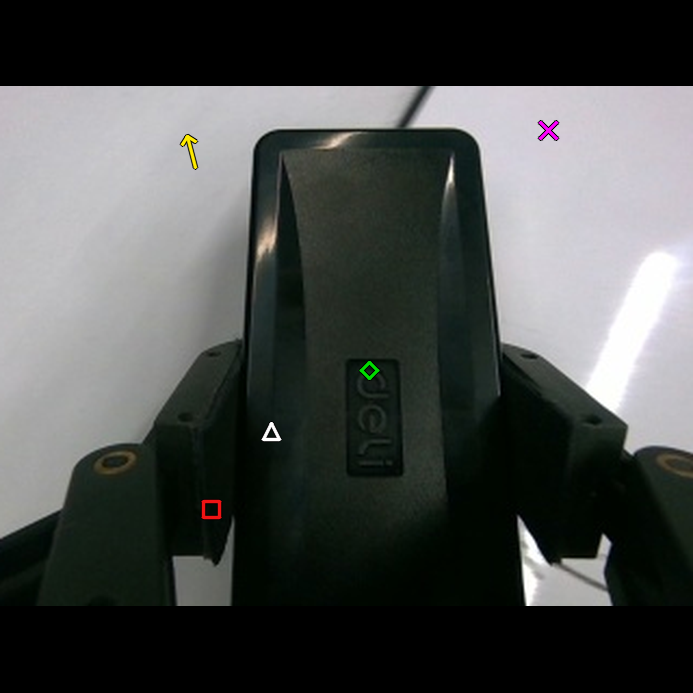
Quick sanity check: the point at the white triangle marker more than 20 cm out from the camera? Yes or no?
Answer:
no
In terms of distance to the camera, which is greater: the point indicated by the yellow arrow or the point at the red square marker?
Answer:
The point indicated by the yellow arrow is the farther one.
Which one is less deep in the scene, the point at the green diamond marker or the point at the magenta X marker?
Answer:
The nearer one is the point at the green diamond marker.
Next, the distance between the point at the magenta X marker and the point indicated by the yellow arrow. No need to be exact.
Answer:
Somewhere around 11 cm.
